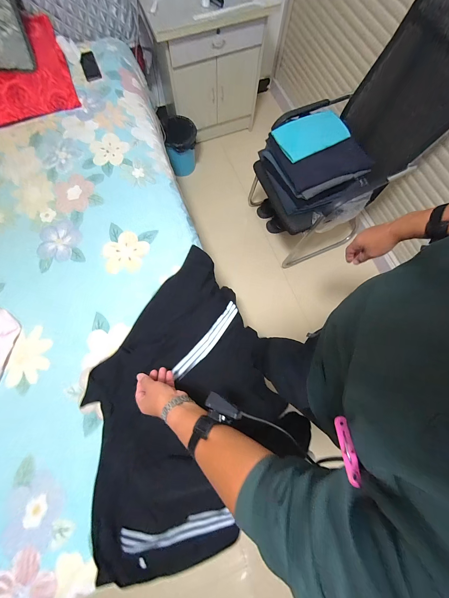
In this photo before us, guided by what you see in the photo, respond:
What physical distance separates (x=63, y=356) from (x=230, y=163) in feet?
5.413

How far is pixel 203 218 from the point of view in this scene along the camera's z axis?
5.214 feet

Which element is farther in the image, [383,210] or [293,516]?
[383,210]

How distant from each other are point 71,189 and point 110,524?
1.130m

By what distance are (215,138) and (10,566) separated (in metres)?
2.188

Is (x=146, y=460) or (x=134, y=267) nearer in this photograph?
(x=146, y=460)

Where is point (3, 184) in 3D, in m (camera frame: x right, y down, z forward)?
(-0.944, -0.490, 0.955)

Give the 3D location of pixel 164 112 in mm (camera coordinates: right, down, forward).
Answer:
(-403, -1234, 1507)

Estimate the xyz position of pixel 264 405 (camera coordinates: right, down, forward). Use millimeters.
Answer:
(115, 316, 691)

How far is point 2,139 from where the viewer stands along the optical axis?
99.6 centimetres

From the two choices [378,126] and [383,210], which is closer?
[378,126]

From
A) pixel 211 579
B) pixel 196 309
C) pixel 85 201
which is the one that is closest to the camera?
pixel 196 309

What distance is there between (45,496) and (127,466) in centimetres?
28.8

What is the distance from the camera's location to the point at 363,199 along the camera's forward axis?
105.3 centimetres

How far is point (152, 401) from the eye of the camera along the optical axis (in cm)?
50.0

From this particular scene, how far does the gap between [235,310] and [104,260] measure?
51.9 centimetres

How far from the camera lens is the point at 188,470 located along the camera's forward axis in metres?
0.577

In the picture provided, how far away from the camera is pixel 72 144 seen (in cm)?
97.4

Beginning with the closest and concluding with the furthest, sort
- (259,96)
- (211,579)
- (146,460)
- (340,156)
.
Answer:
1. (146,460)
2. (340,156)
3. (211,579)
4. (259,96)

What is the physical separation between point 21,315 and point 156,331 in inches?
19.63

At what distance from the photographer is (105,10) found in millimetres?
1078

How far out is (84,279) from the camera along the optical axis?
2.701ft

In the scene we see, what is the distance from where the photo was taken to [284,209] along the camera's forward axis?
1.093m
